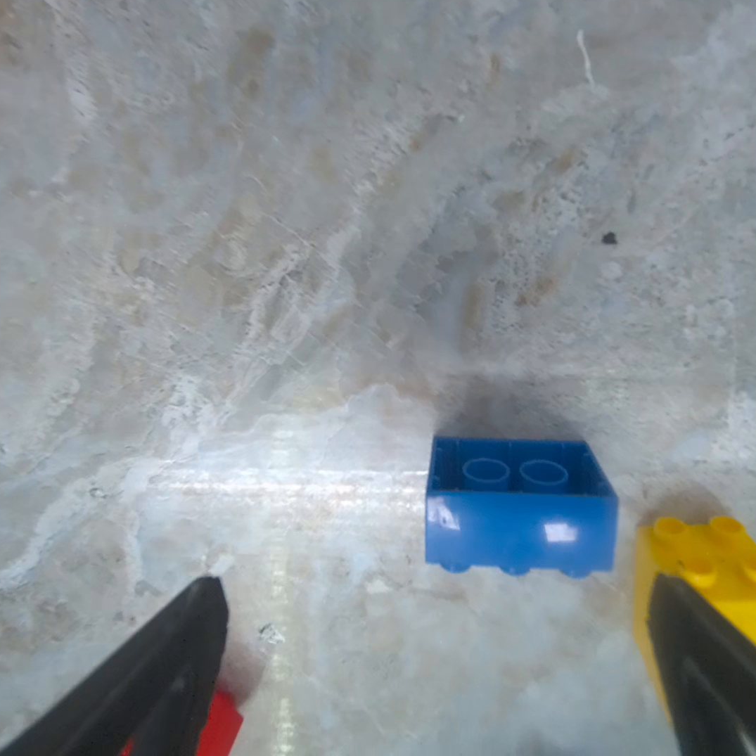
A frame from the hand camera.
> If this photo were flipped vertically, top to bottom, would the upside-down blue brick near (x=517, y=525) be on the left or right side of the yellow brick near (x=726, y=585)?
Left.
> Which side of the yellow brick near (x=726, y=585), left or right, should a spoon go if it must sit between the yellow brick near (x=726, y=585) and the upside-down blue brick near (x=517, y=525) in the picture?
Left.
